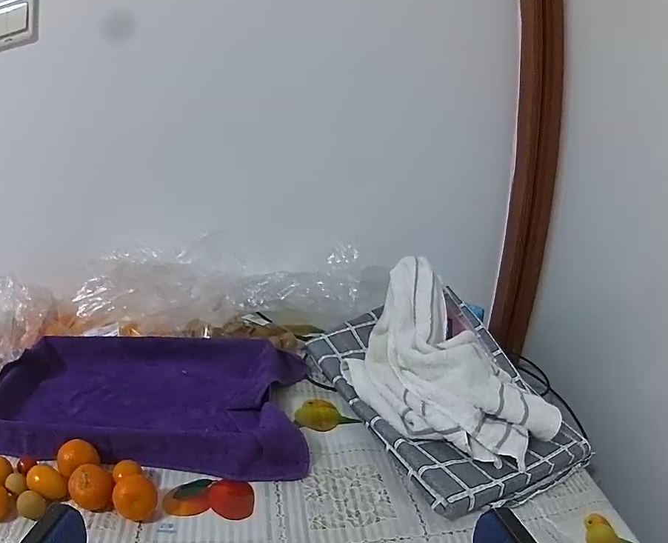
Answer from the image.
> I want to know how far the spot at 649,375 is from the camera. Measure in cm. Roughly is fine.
Approximately 46 centimeters.
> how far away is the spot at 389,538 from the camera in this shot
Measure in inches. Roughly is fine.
It's roughly 13 inches from the lens.
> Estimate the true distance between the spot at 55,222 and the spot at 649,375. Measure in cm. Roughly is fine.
Looks like 86 centimeters.
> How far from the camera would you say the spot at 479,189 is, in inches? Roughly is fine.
The depth is 28 inches.
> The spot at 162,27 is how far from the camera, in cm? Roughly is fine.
Its depth is about 56 centimeters.
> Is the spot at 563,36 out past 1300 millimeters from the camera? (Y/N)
N.
